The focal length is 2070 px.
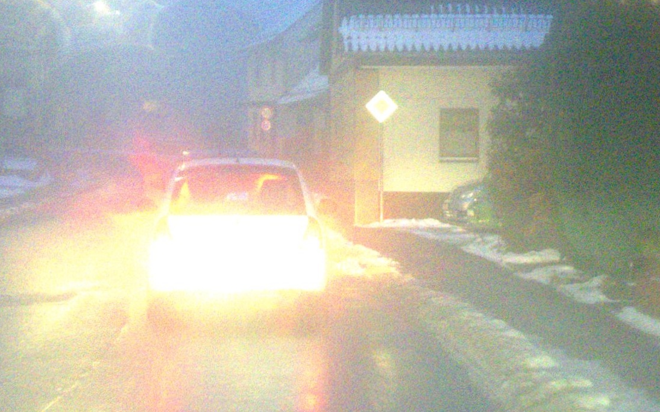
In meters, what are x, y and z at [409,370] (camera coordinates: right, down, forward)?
(1.44, 2.96, 37.52)

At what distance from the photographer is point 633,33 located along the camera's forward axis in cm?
1947

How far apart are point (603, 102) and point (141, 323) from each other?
17.1 ft

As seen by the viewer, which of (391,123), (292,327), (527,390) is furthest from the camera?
(391,123)

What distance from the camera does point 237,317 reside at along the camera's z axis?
17.1 m

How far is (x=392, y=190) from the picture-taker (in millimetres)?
37773

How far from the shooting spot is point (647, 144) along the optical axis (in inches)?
764

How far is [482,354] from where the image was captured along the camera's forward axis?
49.3 feet

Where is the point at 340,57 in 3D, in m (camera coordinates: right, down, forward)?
(0.19, -2.67, 37.32)

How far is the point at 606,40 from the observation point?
19.7 m

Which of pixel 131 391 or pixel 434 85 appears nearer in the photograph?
pixel 131 391

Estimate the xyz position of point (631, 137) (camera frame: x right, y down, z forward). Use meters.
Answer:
(2.85, -0.65, 19.53)

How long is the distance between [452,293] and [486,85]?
61.5ft

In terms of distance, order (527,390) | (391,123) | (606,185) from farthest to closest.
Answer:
(391,123) → (606,185) → (527,390)

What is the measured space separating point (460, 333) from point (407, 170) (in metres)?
21.1

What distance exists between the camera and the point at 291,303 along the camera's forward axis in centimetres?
1707

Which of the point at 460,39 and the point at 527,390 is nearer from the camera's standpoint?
the point at 527,390

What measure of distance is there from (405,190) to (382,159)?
71 centimetres

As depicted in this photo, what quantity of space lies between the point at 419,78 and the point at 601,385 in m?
25.5

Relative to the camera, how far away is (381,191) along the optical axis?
37.8 m

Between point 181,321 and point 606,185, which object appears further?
point 606,185

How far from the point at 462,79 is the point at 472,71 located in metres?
0.24

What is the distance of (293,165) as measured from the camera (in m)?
17.4
